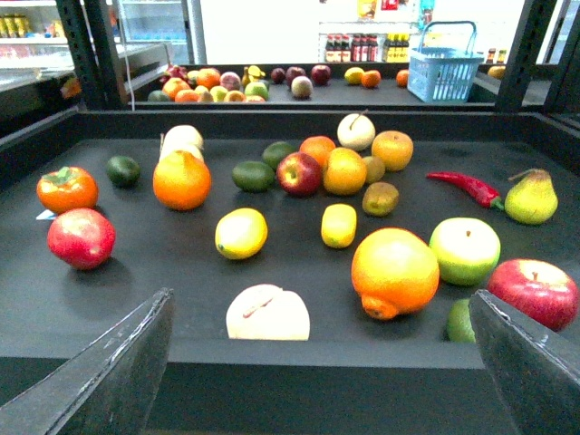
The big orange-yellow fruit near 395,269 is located 0.295 metres from the end effector's fingertips.
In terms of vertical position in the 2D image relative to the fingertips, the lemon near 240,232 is further up.
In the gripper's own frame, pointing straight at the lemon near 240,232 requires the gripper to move down.
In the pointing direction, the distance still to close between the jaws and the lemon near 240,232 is 0.343 metres.
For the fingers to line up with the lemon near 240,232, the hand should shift 0.076 metres to the left.
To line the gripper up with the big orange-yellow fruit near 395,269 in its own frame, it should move 0.101 metres to the right and 0.162 metres down.
